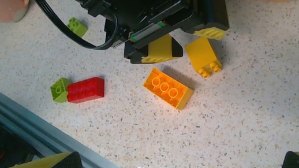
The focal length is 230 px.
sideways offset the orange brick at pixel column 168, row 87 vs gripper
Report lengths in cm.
1.6 centimeters left.

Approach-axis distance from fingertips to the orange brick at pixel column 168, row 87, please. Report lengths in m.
Roughly 0.198 meters.

